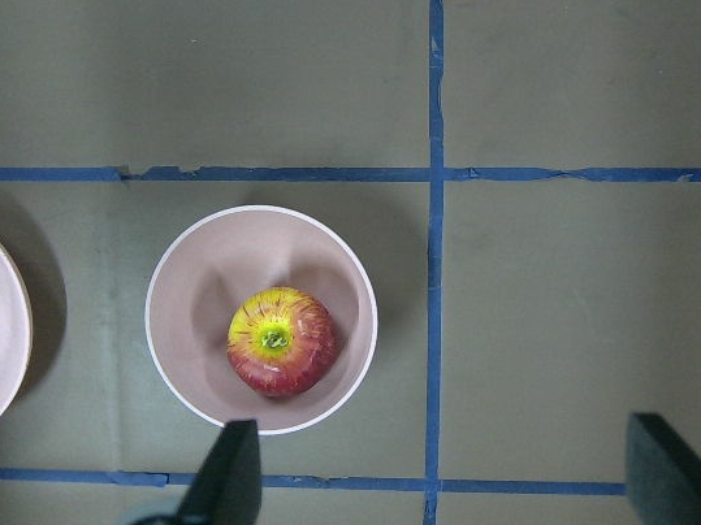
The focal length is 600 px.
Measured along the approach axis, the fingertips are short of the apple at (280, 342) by 8.8 in.
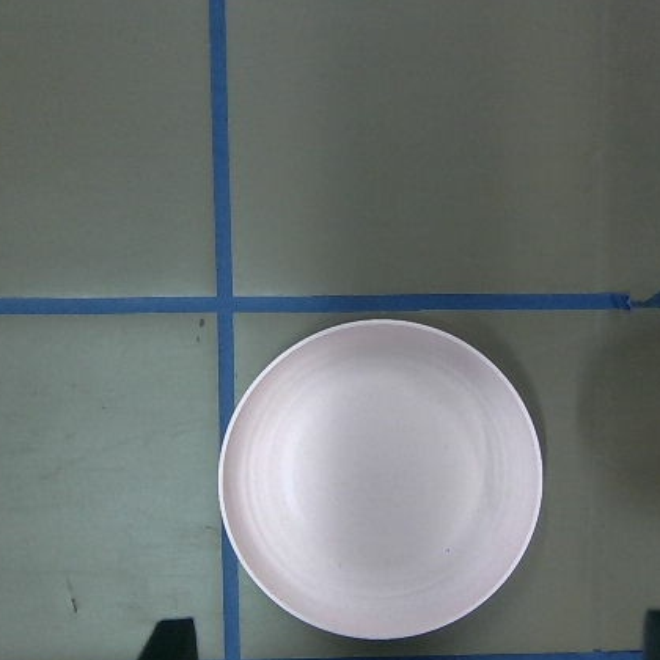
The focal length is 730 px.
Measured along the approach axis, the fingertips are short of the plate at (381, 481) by 12.2 in.
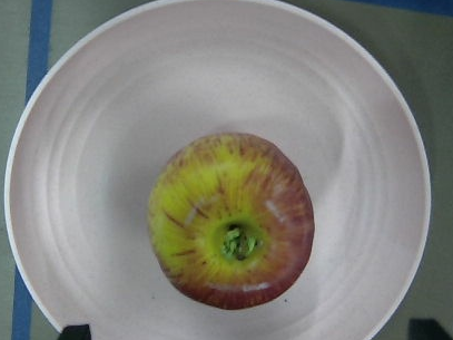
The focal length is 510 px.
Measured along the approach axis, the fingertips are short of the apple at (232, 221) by 1.6 in.
